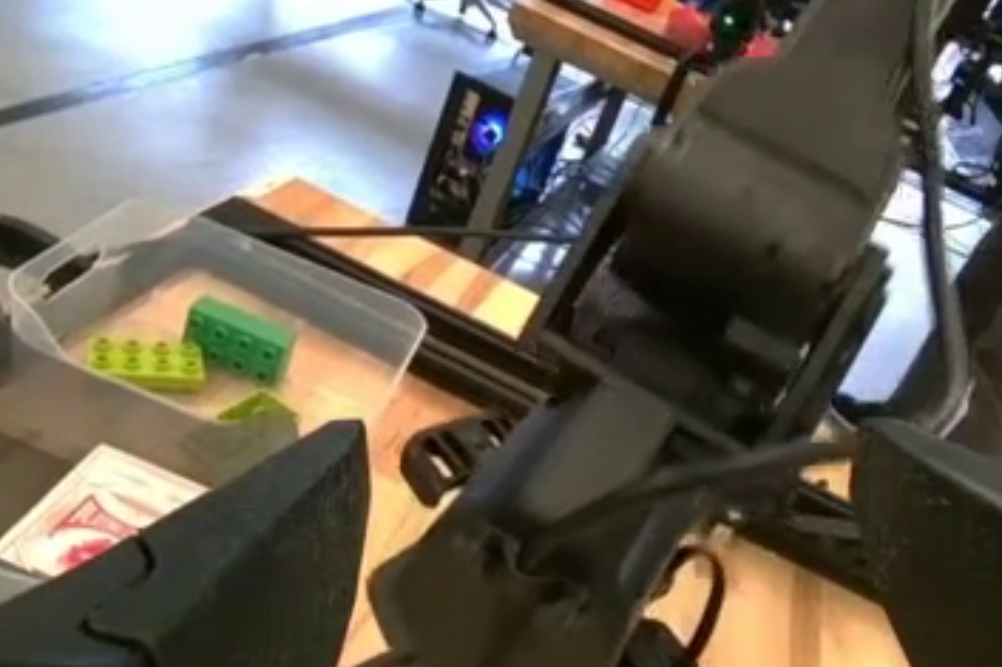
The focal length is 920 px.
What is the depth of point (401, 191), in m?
2.860
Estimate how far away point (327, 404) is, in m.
0.582
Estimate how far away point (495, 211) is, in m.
2.021
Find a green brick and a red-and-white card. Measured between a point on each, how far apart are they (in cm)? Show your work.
Green brick: pixel (242, 342), depth: about 56.2 cm
Red-and-white card: pixel (117, 492), depth: about 41.4 cm
Offset in the image plane: about 6.3 cm
Depth offset = 56.2 - 41.4 = 14.8 cm
Total distance = sqrt(offset in the image plane^2 + depth offset^2) = sqrt(6.3^2 + 14.8^2) = 16.1 cm
